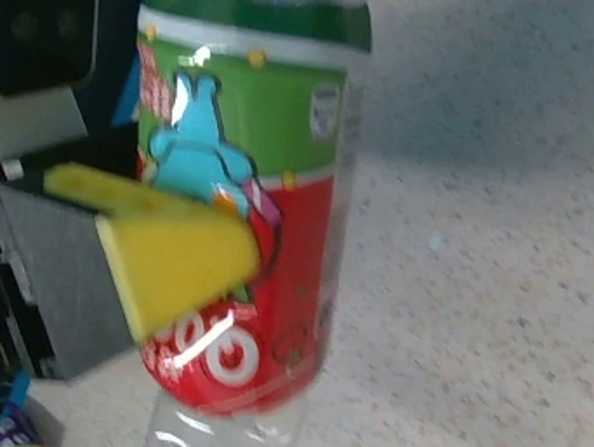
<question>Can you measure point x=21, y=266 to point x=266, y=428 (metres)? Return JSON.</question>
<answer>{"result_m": 0.090}</answer>
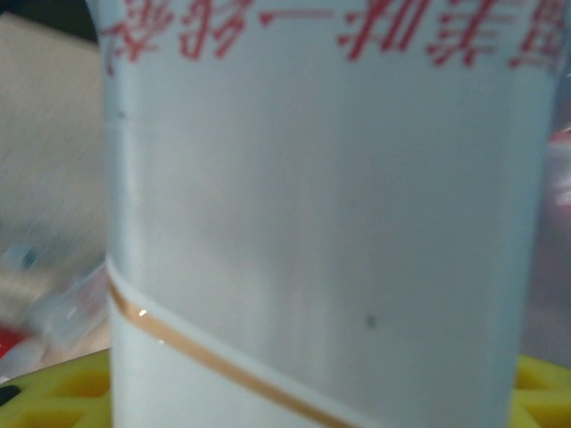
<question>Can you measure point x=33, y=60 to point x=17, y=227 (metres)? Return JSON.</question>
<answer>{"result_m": 0.313}</answer>
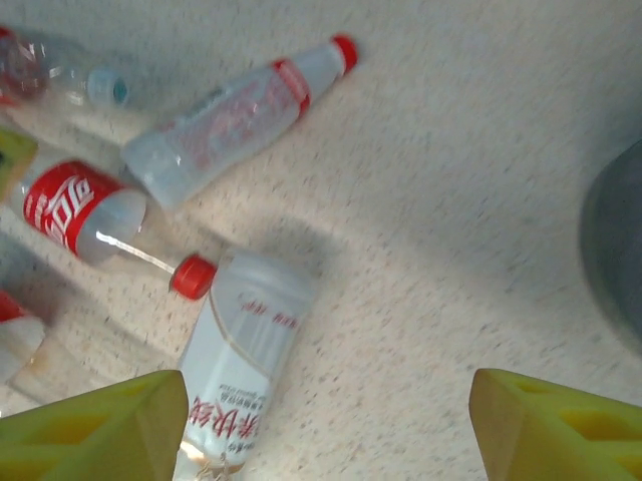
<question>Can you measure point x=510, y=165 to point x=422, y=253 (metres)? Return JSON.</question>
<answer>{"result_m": 0.110}</answer>
